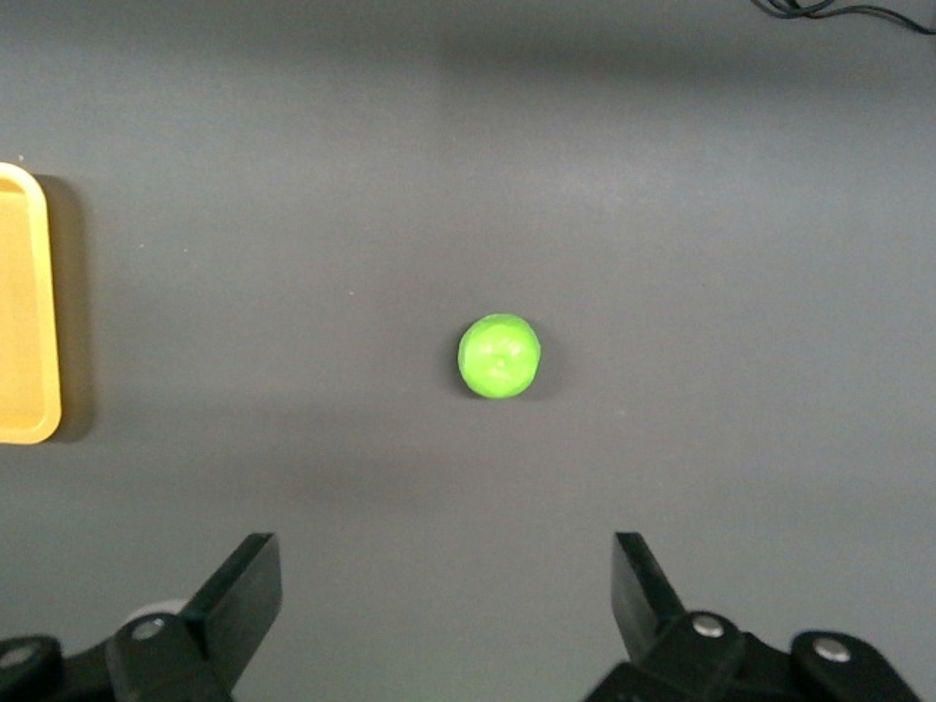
distance from camera to the tray ... 556 mm
the apple observed depth ... 489 mm
the apple width, estimated ... 74 mm
3D distance between the tray near (27, 322) and the apple near (499, 357) ... 471 mm
